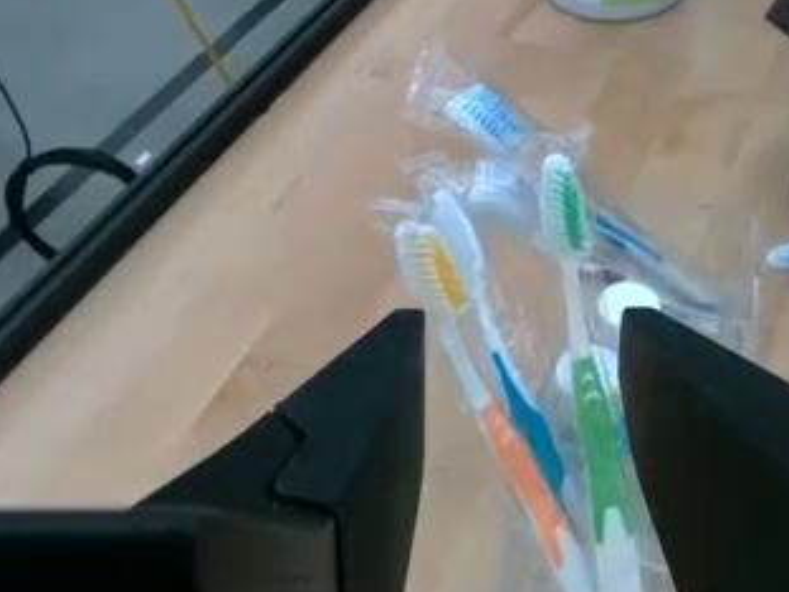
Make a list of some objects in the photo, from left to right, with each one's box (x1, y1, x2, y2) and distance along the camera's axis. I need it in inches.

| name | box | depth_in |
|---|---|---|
| clear plastic wrapper | [367, 197, 422, 235] | 18.8 |
| clear plastic wrapper | [407, 46, 592, 162] | 21.5 |

